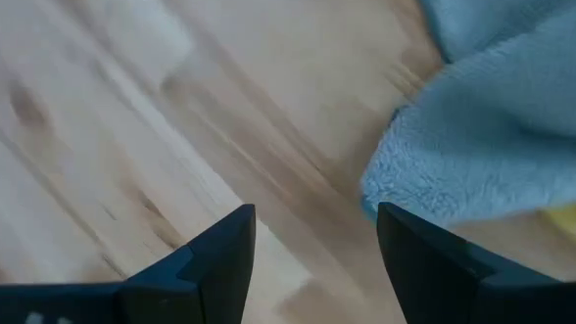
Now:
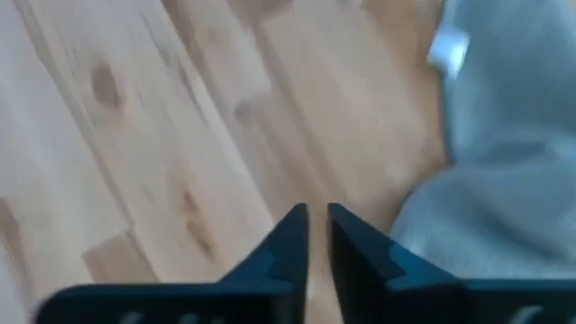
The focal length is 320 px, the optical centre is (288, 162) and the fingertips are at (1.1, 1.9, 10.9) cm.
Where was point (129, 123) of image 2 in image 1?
[60, 138]
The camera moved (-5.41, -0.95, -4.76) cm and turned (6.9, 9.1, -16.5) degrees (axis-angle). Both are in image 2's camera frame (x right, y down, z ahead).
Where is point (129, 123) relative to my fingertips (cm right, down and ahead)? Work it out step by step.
Match in image 1: (60, 138)
Lens distortion: small
Corrected for the turn = (60, 138) rotated by (-6.9, -9.1, 16.5) degrees = (-8, 96)
Parallax in x = -8 - 129 = -137 px
Pixels from centre = -8 - 288 = -296 px
Depth = (focal length * move right - pixels from centre * move ahead) / parallax = (320 * (-5.41) - (-296) * (-4.76)) / (-137) = (-1731.2 - 1408.96) / (-137) = -3140.16 / (-137) = 22.9 cm
Right of the camera = (x - centre x) * depth / focal length = (129 - 288) * 22.9 / 320 = -11.4 cm
Down from the camera = (y - centre y) * depth / focal length = (123 - 162) * 22.9 / 320 = -2.8 cm
Offset = (right, down, depth) - fingertips = (-11.4, -2.8, 22.9) - (1.1, 1.9, 10.9) = (-12.5, -4.7, 12.0) cm
Would closing now pinch that exact spot? no
